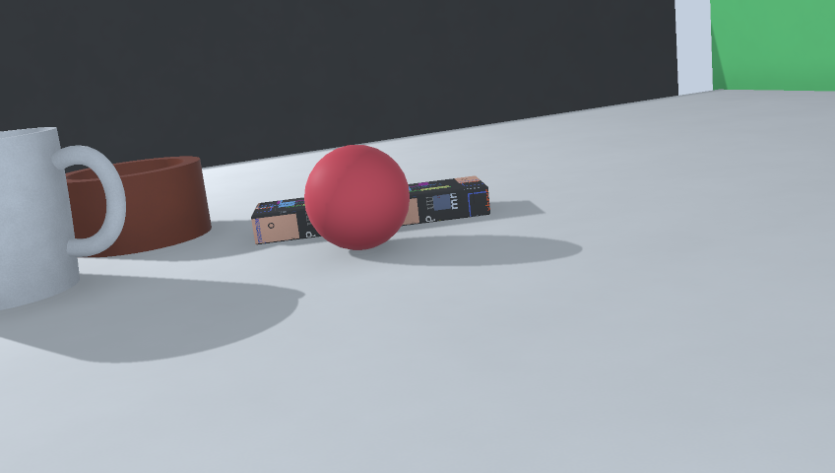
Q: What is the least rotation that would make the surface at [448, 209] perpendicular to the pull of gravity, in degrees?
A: 90
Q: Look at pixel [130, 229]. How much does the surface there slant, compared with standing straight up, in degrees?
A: 0
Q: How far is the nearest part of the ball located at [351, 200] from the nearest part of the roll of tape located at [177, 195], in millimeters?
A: 111
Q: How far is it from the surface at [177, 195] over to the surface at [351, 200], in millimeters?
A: 156
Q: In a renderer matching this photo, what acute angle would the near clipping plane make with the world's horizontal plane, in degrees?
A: 77
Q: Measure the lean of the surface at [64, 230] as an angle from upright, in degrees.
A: 3
